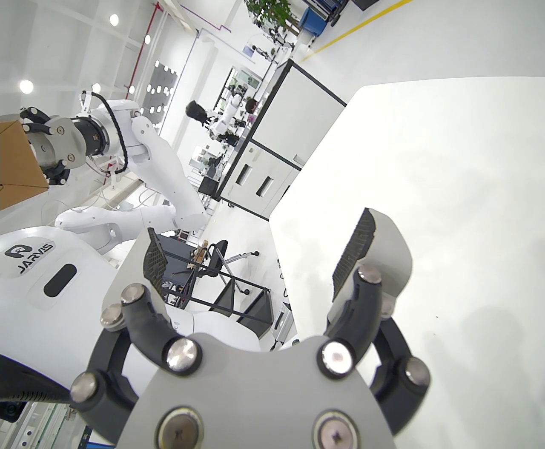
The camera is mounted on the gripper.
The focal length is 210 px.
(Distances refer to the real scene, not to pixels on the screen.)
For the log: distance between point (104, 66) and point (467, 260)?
288.2 inches
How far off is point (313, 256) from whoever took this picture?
20.5 inches
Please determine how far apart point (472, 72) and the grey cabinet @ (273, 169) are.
41.7 inches
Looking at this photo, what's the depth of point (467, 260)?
9.4 inches
